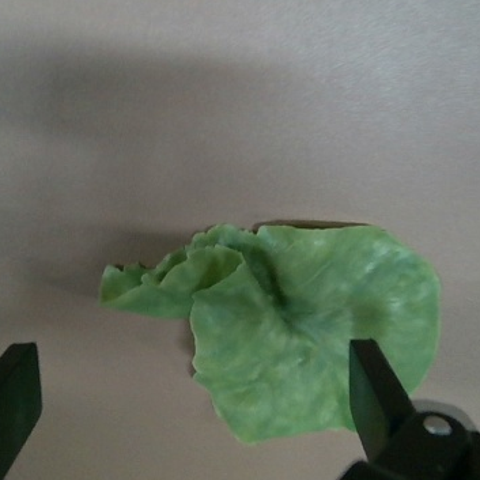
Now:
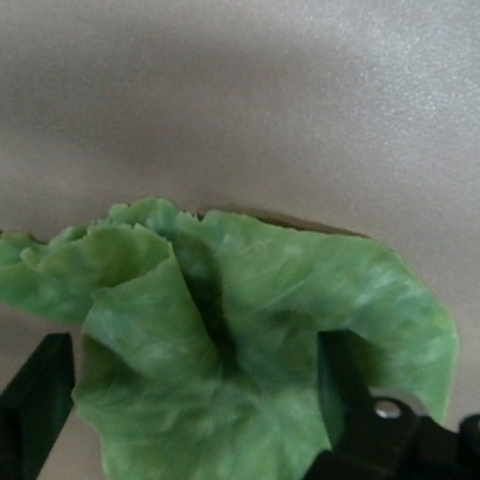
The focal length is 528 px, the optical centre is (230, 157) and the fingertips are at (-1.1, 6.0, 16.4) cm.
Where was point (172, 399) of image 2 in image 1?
[257, 355]
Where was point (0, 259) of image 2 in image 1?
[126, 284]
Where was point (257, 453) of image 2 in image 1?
[320, 381]
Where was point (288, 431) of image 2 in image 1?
[337, 363]
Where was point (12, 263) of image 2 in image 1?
[136, 285]
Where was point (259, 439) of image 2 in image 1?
[319, 372]
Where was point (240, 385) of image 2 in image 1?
[301, 337]
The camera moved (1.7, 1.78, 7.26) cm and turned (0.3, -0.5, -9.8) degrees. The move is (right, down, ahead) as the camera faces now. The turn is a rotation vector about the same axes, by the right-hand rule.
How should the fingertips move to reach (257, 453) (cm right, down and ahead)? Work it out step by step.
Match in image 1: (320, 381)
Lens distortion: small
Corrected for the turn = (320, 381) rotated by (-0.3, 0.5, 9.8) degrees = (285, 397)
Parallax in y = 397 − 453 = -56 px
Pixels from centre = 397 − 157 = 240 px
Depth = (focal length × move down − pixels from centre × move ahead) ÷ parallax = (528 × 1.78 − 240 × 7.26) ÷ (-56) = (939.84 − 1742.4) ÷ (-56) = -802.56 ÷ (-56) = 14.3 cm
Right of the camera = (x − centre x) × depth ÷ focal length = (257 − 230) × 14.3 ÷ 528 = 0.7 cm
Down from the camera = (y − centre y) × depth ÷ focal length = (453 − 157) × 14.3 ÷ 528 = 8.0 cm
Offset = (right, down, depth) − fingertips = (0.7, 8.0, 14.3) − (-1.1, 6.0, 16.4) = (1.8, 2.0, -2.1) cm
Would the fingertips close on that exact spot? no
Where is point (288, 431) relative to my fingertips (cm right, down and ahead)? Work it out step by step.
Match in image 1: (337, 363)
Lens distortion: small
Corrected for the turn = (337, 363) rotated by (-0.3, 0.5, 9.8) degrees = (305, 382)
Parallax in y = 382 − 431 = -49 px
Pixels from centre = 382 − 157 = 225 px
Depth = (focal length × move down − pixels from centre × move ahead) ÷ parallax = (528 × 1.78 − 225 × 7.26) ÷ (-49) = (939.84 − 1633.5) ÷ (-49) = -693.66 ÷ (-49) = 14.2 cm
Right of the camera = (x − centre x) × depth ÷ focal length = (288 − 230) × 14.2 ÷ 528 = 1.6 cm
Down from the camera = (y − centre y) × depth ÷ focal length = (431 − 157) × 14.2 ÷ 528 = 7.4 cm
Offset = (right, down, depth) − fingertips = (1.6, 7.4, 14.2) − (-1.1, 6.0, 16.4) = (2.7, 1.4, -2.2) cm
Would the fingertips close on that exact spot? maybe
